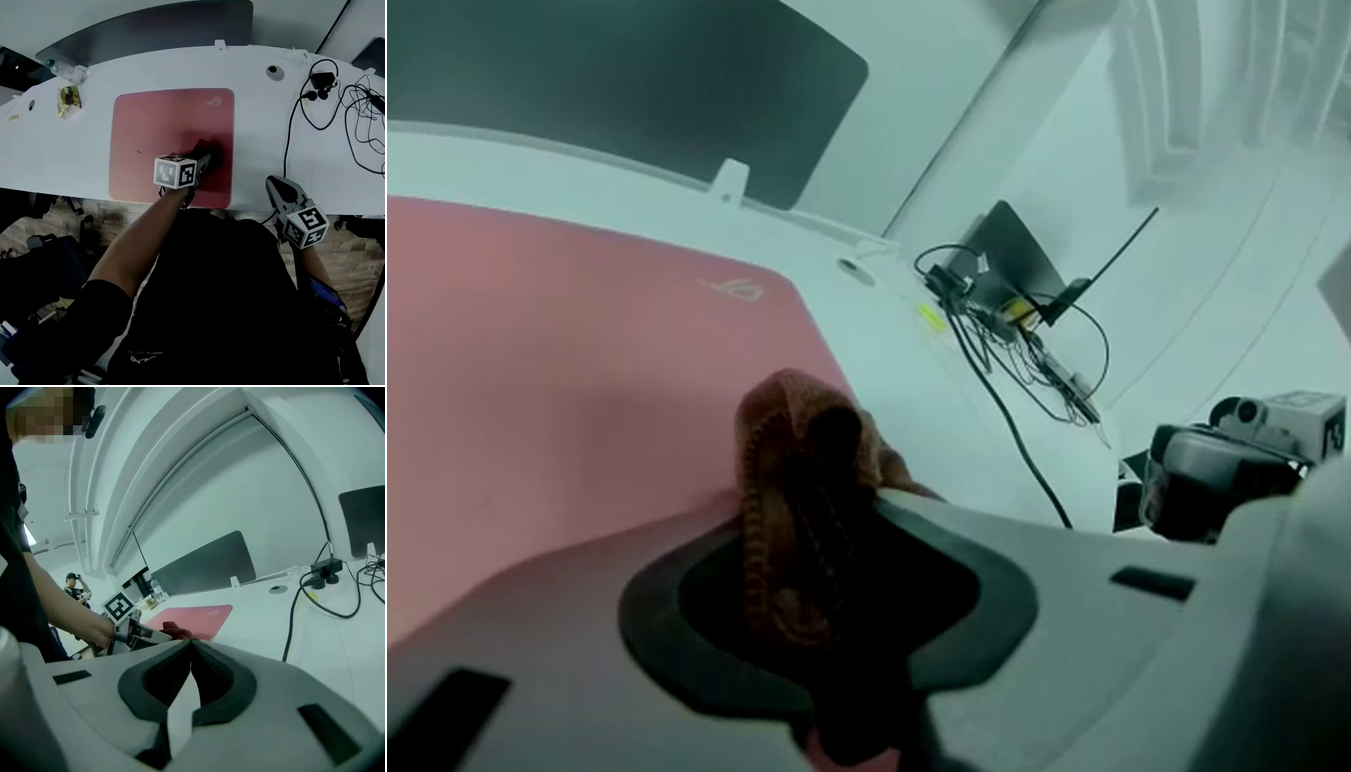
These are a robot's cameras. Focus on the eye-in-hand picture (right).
* **the cloth near (795, 483) z-depth:** 9.4 cm
* **pixel (969, 347) distance from viewpoint:** 47.8 cm
* **nearer the camera, pixel (599, 220) or pixel (791, 254):** Pixel (599, 220)
* **camera depth of pixel (598, 420):** 9.6 cm
* **farther from camera (pixel (961, 159) vs pixel (587, 202)):** Pixel (961, 159)
